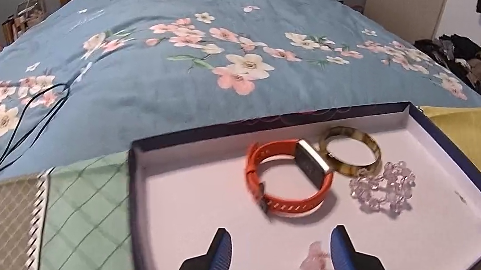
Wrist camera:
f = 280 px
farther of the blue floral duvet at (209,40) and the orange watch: the blue floral duvet
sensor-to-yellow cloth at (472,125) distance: 0.343 m
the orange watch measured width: 0.064 m
